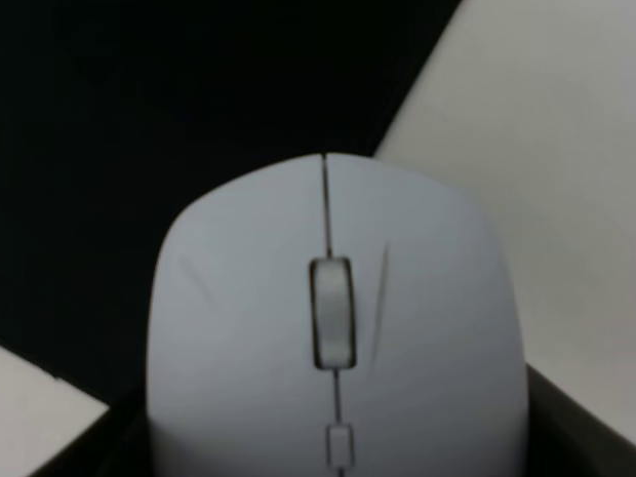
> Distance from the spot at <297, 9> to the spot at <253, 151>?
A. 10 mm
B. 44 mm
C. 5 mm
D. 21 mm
B.
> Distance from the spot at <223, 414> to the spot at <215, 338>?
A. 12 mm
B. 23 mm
A.
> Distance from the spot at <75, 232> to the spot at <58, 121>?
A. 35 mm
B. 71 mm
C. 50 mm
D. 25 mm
A.
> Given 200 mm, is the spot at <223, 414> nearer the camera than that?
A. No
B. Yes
B.
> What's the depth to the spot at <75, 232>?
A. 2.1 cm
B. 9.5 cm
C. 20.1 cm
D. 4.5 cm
C.
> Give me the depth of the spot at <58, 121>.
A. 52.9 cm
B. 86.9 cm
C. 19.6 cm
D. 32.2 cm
C.
